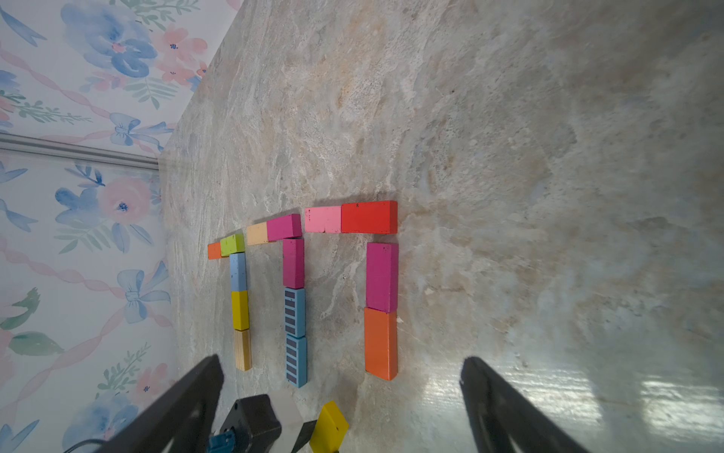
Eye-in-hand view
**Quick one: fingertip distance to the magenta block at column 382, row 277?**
The fingertips are 16 cm from the magenta block at column 382, row 277.

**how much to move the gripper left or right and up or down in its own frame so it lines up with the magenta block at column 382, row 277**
In the gripper frame, pointing the fingers straight at the magenta block at column 382, row 277 calls for a shift of 3 cm right and 6 cm down.

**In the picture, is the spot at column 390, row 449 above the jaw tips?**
No.

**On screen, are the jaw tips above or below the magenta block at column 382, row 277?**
The jaw tips appear below the magenta block at column 382, row 277 in the picture.

